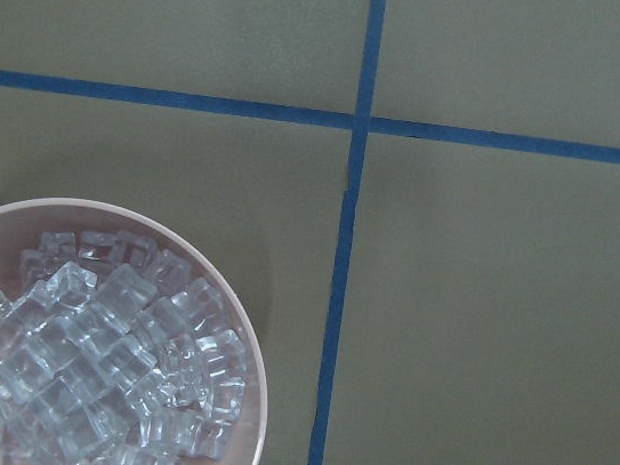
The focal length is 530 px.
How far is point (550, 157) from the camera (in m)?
0.350
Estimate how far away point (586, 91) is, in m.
0.347
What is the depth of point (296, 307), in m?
0.356
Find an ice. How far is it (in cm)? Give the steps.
Pixel: (168, 270)
Edge pixels: (152, 261), (186, 286)
Size in pixels = √((186 - 152)² + (286 - 261)²) = 42 px
Physical size ≈ 2.4 cm
Distance = focal length · physical size / size in pixels = 530 · 2.4 / 42 = 30.3 cm
